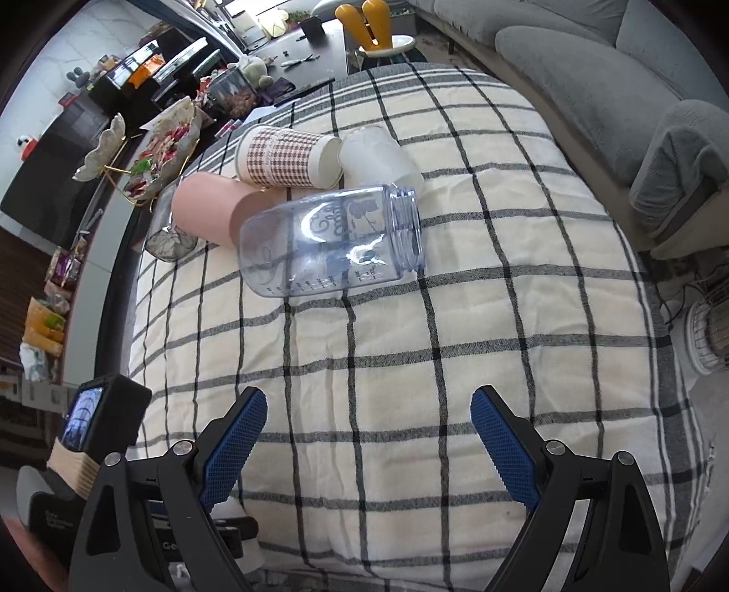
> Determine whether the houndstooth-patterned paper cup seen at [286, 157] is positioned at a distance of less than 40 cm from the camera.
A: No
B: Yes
B: Yes
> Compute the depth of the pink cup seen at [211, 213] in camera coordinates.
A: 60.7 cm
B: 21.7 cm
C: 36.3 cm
B: 21.7 cm
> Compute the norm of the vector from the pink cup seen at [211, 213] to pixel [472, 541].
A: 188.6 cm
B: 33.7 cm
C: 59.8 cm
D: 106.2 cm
B: 33.7 cm
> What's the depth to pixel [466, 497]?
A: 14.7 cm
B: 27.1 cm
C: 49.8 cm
A: 14.7 cm
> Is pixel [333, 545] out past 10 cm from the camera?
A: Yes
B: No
A: Yes
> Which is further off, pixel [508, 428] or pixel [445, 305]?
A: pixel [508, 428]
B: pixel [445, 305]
B: pixel [445, 305]
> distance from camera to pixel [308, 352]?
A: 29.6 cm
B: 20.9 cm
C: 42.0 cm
B: 20.9 cm
